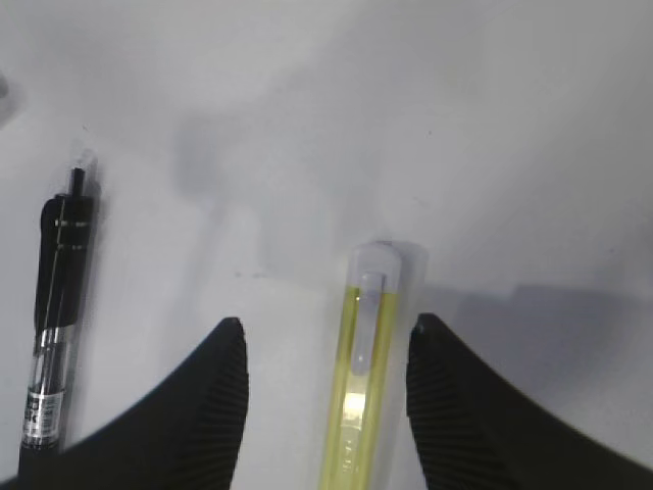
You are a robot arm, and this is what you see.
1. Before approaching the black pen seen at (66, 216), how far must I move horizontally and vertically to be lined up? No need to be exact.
left: 8 cm, then up: 1 cm
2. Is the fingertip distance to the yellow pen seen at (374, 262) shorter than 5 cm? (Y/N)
Y
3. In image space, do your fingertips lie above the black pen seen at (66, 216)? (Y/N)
N
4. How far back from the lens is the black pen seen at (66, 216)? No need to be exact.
around 16 cm
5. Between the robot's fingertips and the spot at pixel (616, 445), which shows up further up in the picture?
the robot's fingertips
